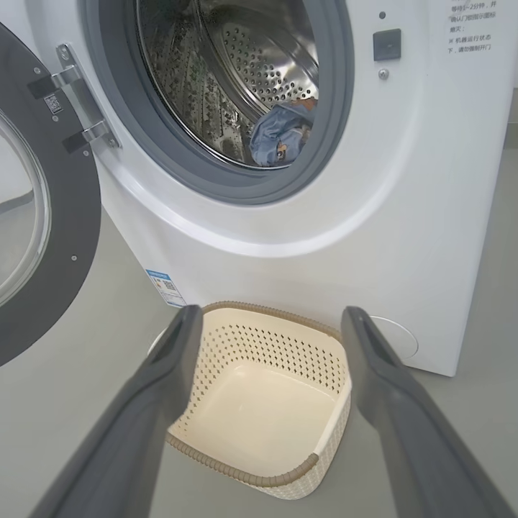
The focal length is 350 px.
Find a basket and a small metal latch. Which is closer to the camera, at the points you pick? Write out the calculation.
Basket: at (260, 425), depth ≈ 53.6 cm
Small metal latch: at (69, 78), depth ≈ 44.1 cm
Compare the depths: 44.1 < 53.6
Answer: small metal latch
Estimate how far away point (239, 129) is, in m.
0.580
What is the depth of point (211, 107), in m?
0.587
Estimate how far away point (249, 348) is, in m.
0.609
